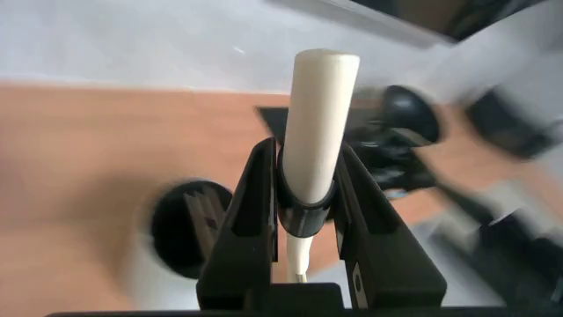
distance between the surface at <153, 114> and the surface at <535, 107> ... 214.0 centimetres
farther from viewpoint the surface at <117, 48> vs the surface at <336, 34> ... The surface at <336, 34>
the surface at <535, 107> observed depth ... 172.3 centimetres
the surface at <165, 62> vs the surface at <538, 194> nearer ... The surface at <165, 62>
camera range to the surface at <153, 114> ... 67.5 centimetres
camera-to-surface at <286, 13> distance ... 74.7 centimetres
